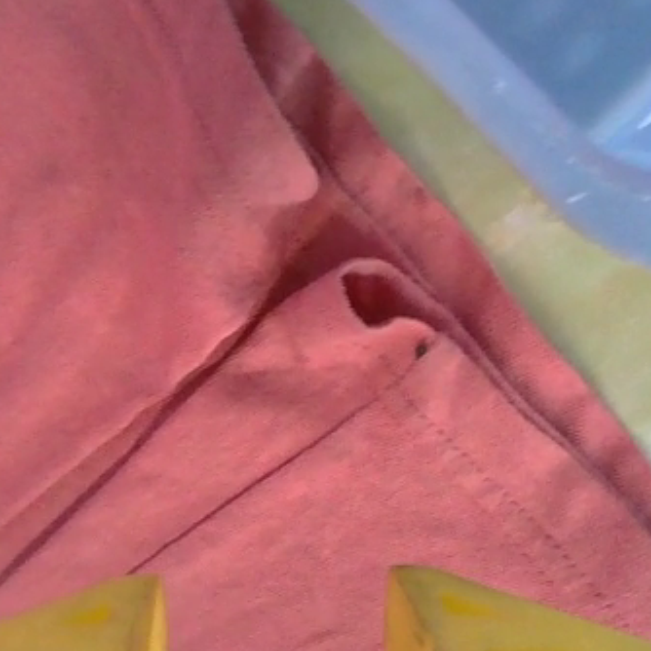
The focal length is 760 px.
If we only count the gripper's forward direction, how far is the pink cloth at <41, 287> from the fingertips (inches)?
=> 3.7 in
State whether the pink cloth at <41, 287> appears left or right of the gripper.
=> left
